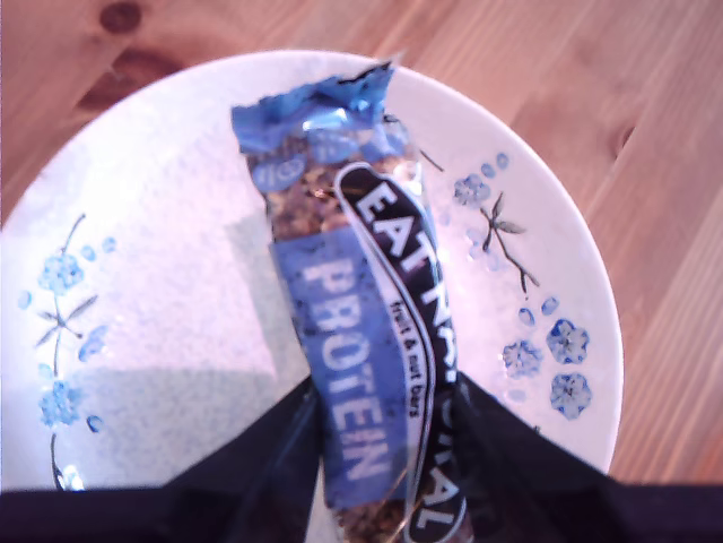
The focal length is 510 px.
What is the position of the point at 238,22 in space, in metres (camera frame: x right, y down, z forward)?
(-0.052, -0.102, 0.205)

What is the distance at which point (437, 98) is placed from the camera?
17.5 centimetres

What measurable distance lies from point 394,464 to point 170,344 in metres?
0.096

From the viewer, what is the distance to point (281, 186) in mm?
115

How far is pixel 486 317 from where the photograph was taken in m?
0.191

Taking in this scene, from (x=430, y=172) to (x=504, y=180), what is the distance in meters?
0.027

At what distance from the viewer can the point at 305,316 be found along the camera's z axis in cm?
11.7

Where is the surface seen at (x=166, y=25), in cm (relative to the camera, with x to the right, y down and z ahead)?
(-7.9, -9.9, 20.1)

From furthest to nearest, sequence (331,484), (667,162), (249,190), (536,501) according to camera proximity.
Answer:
(667,162), (249,190), (331,484), (536,501)

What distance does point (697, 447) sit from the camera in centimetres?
20.8

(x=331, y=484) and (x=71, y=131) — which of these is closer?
(x=331, y=484)

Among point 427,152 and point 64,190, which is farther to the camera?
point 427,152

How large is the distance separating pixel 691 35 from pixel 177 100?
9.02 inches

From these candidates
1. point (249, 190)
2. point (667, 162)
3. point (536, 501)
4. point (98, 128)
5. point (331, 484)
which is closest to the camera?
point (536, 501)

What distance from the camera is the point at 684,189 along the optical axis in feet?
0.733

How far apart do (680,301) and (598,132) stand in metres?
0.079

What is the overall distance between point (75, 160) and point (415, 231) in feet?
0.358

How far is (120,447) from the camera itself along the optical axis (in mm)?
164

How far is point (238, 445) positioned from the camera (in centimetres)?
9.3

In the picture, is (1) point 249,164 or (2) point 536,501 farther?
(1) point 249,164

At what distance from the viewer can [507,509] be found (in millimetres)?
87

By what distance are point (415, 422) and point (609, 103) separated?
180 mm

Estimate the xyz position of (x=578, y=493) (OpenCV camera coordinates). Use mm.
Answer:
(26, 26, 63)
